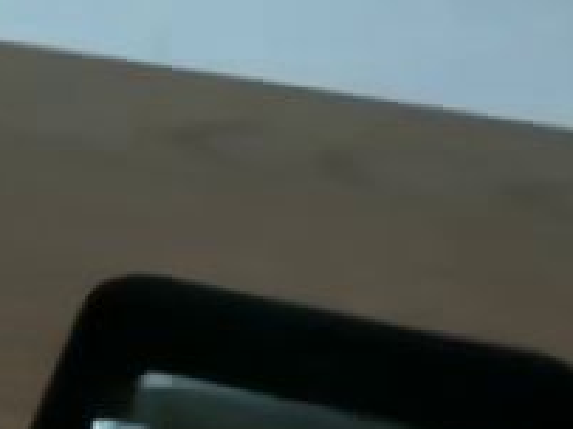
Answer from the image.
Question: How far does the spot at pixel (x=475, y=77) lie from the point of view of this shot?
Answer: 0.607 m.

Question: depth from camera for the spot at pixel (x=362, y=410)
Answer: 0.352 m.

Question: the depth at the spot at pixel (x=540, y=43)?
Answer: 0.596 m.

Question: Which is nearer to the camera, would you say: the spot at pixel (x=534, y=263) or the spot at pixel (x=38, y=297)?
Answer: The spot at pixel (x=38, y=297).

Question: Figure out whether the spot at pixel (x=207, y=4) or the spot at pixel (x=246, y=241) is nearer the camera.
Answer: The spot at pixel (x=246, y=241).

